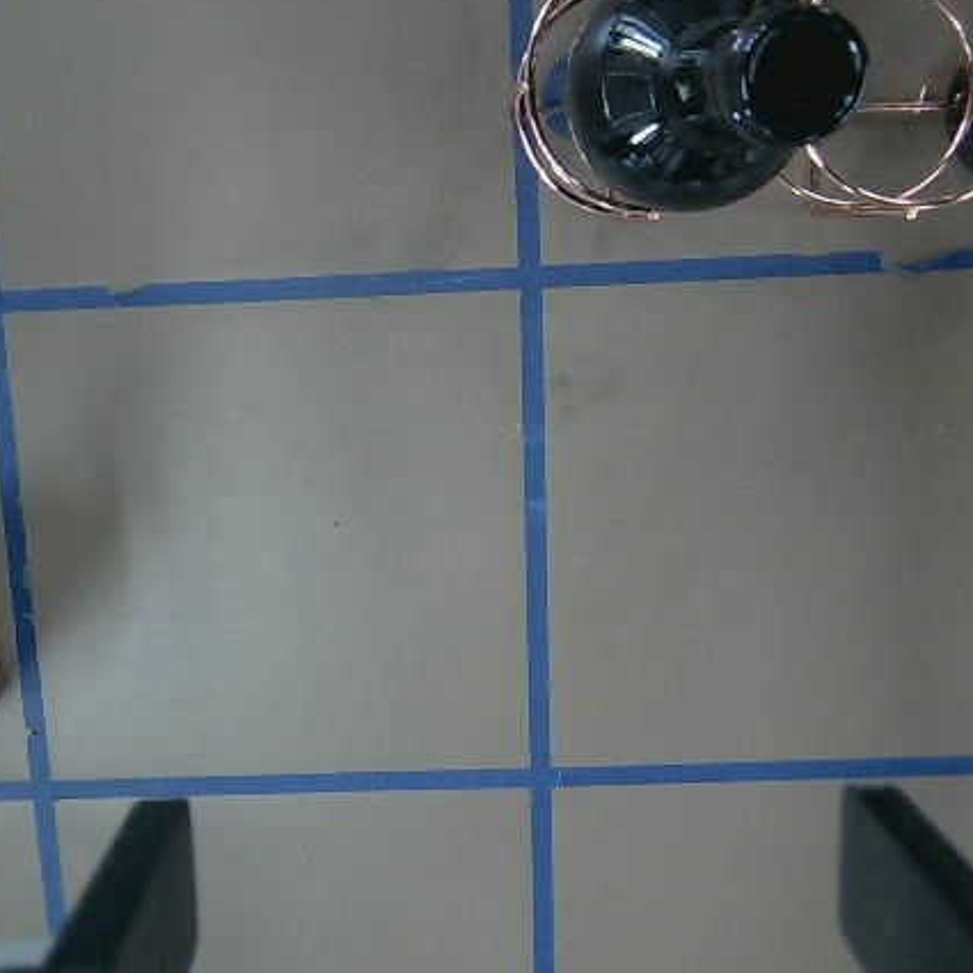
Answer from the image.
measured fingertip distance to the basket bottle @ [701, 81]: 17.6 cm
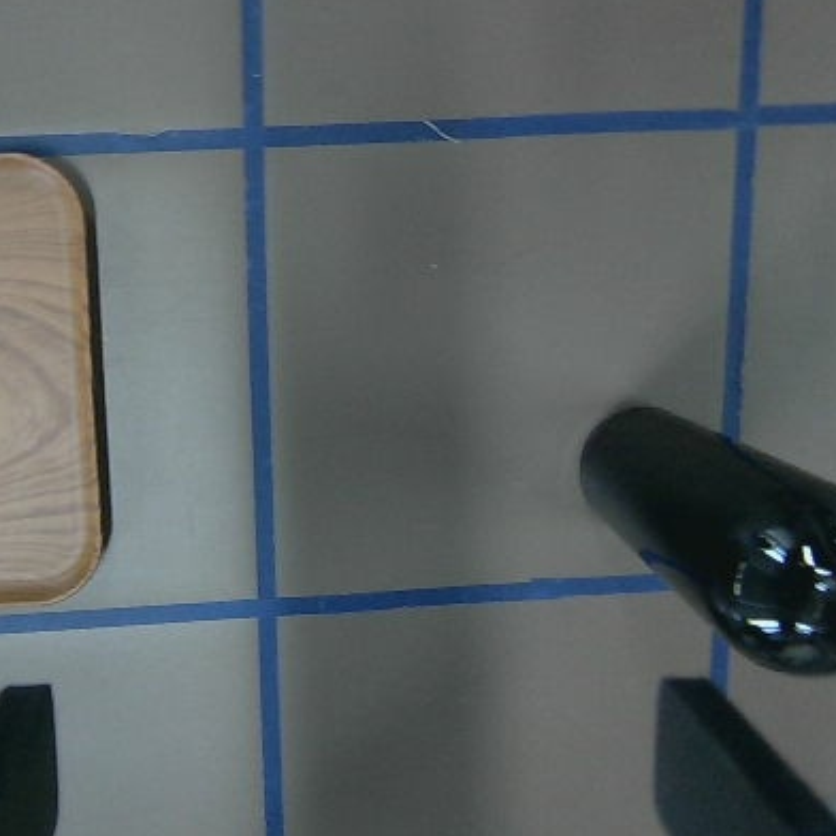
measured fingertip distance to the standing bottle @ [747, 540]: 25.5 cm
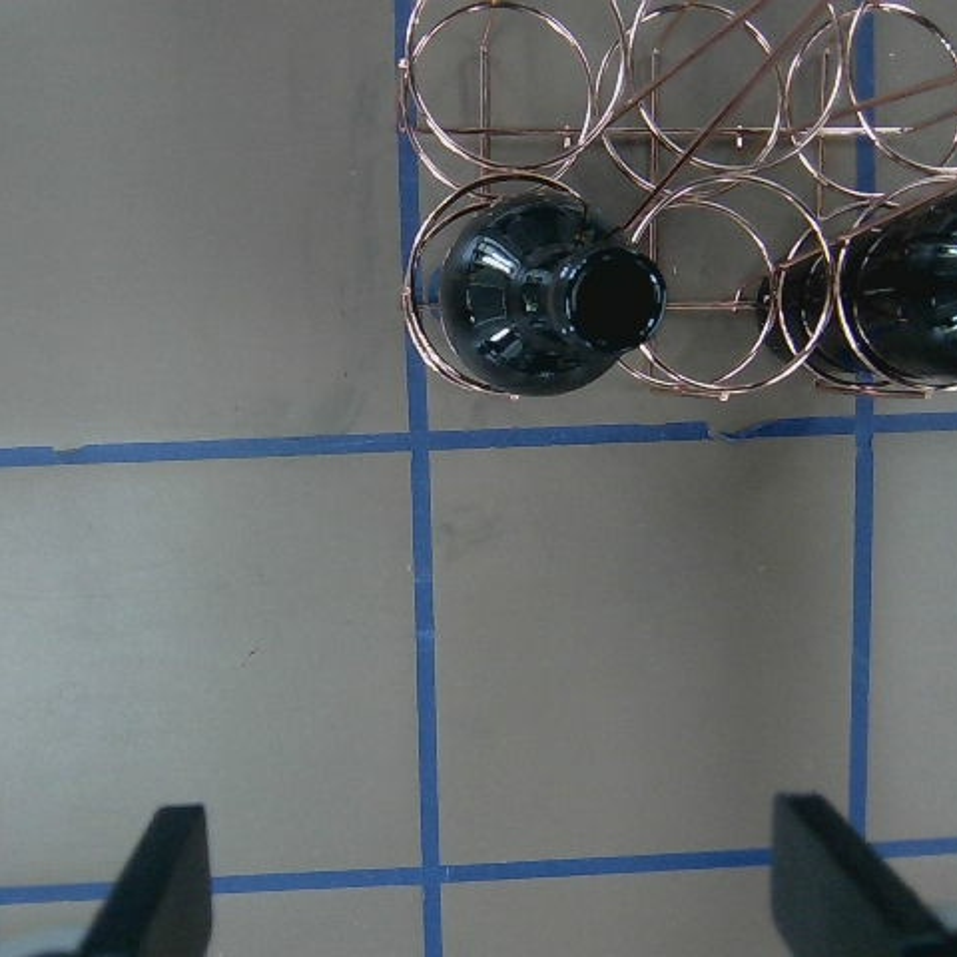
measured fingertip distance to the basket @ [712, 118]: 41.9 cm
